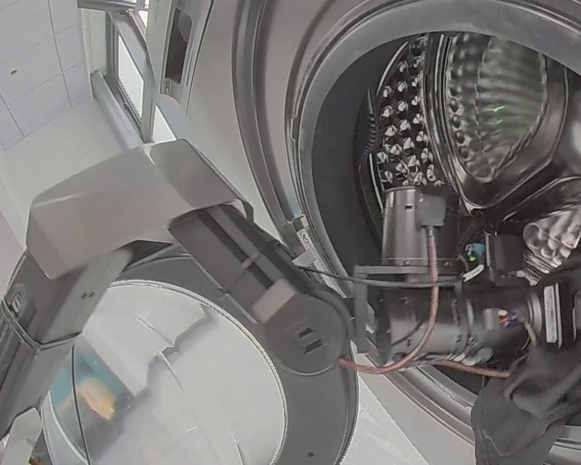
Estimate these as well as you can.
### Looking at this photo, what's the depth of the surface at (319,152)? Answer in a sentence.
The image puts the surface at (319,152) at a depth of 269 millimeters.

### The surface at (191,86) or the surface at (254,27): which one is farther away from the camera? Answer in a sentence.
As for the surface at (191,86) and the surface at (254,27), the farther away is the surface at (191,86).

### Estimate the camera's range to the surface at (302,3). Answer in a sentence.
Relative to the camera, the surface at (302,3) sits at a depth of 203 millimeters.

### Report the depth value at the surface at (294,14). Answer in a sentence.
The surface at (294,14) appears at a camera distance of 213 millimeters.

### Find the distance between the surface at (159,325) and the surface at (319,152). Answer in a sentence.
The vector from the surface at (159,325) to the surface at (319,152) has a length of 237 millimeters.

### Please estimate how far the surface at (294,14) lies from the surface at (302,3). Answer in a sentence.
A string stretched from the surface at (294,14) to the surface at (302,3) would measure 11 millimeters.

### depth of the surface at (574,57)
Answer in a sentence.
The z-distance from the camera to the surface at (574,57) is 92 millimeters.

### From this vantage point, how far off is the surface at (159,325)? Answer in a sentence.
The camera sees the surface at (159,325) at a depth of 371 millimeters.

